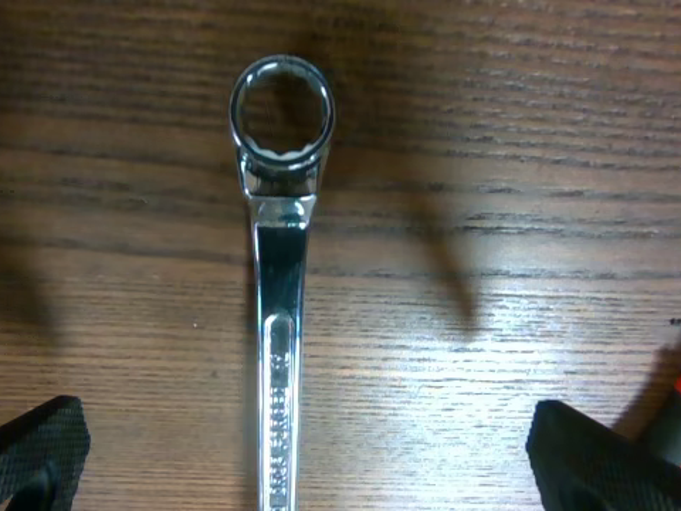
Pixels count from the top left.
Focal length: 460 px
How far from the camera would you say the point at [552, 41] is? No need to be exact. Don't use digits. -> Nine centimetres
Estimate depth: the point at [410, 132]. No need to be exact. Don't use digits. -> Nine centimetres
What's the distance from my viewpoint to the point at [383, 321]? No need to be exact. Don't use digits. -> Eleven centimetres
